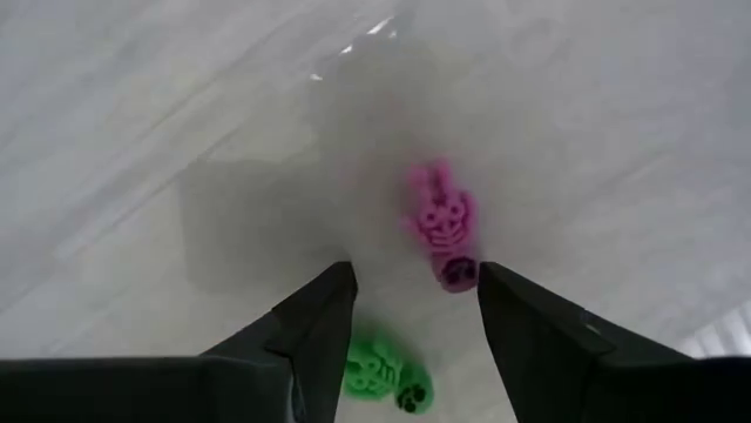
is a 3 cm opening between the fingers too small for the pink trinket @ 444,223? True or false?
False
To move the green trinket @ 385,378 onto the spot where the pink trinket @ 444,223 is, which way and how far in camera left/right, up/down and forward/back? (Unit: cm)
1.5 to the right, 4.3 up, 0.6 back
